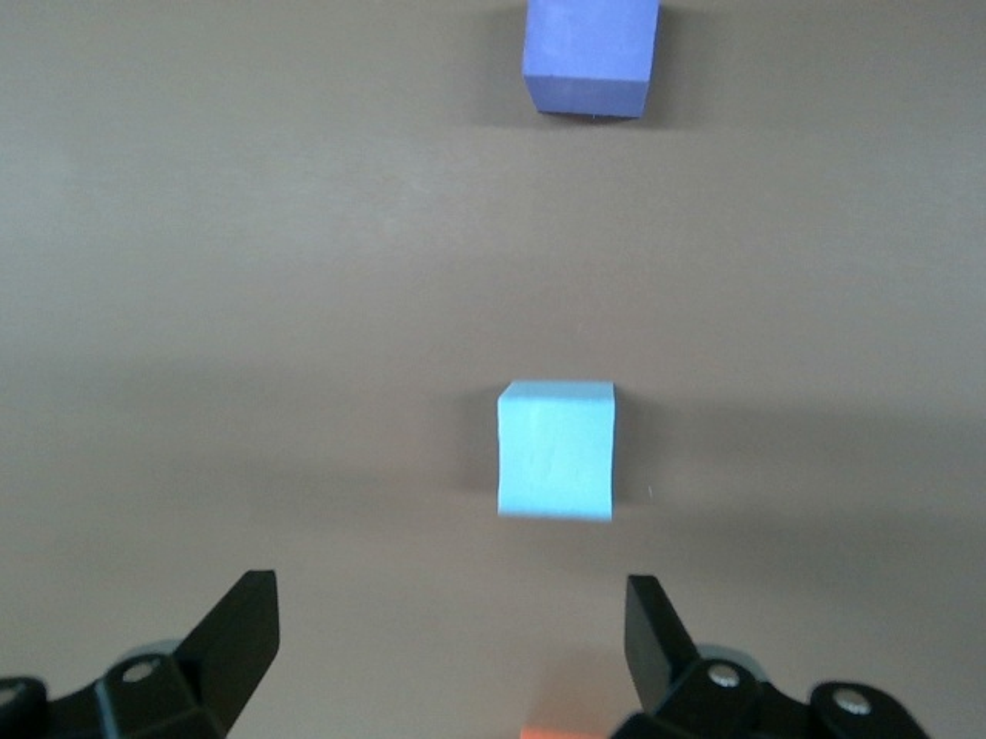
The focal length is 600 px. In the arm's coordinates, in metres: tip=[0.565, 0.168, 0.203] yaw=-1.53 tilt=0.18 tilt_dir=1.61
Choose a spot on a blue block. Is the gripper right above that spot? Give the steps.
Blue block: pixel (556, 448)
Going straight down, the gripper lands at: (522, 456)
Error right in the image ≈ 0.017 m
Error up in the image ≈ 0.004 m
Image right, in the arm's axes = (cos(yaw), sin(yaw)) = (cos(-1.53), sin(-1.53)) = (0.041, -0.999)
Image up, in the arm's axes = (-sin(yaw), cos(yaw)) = (0.999, 0.041)
Move = error right · image right + error up · image up = 0.017 · (0.041, -0.999) + 0.004 · (0.999, 0.041) = (0.005, -0.017) m
Goal = tip + move = (0.565, 0.168) + (0.005, -0.017) = (0.570, 0.151) m
Length of the move = √(0.005² + (-0.017)²) = 0.018 m
Lined up (within 0.02 m)? 0.018 < 0.02, so yes
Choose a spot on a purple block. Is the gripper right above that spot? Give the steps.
Purple block: pixel (592, 53)
Going straight down, the gripper lands at: (522, 456)
Error right in the image ≈ 0.033 m
Error up in the image ≈ 0.194 m
Image right, in the arm's axes = (cos(yaw), sin(yaw)) = (cos(-1.53), sin(-1.53)) = (0.041, -0.999)
Image up, in the arm's axes = (-sin(yaw), cos(yaw)) = (0.999, 0.041)
Move = error right · image right + error up · image up = 0.033 · (0.041, -0.999) + 0.194 · (0.999, 0.041) = (0.195, -0.025) m
Goal = tip + move = (0.565, 0.168) + (0.195, -0.025) = (0.760, 0.143) m
Length of the move = √(0.195² + (-0.025)²) = 0.197 m
Lined up (within 0.02 m)? 0.197 ≥ 0.02, so no
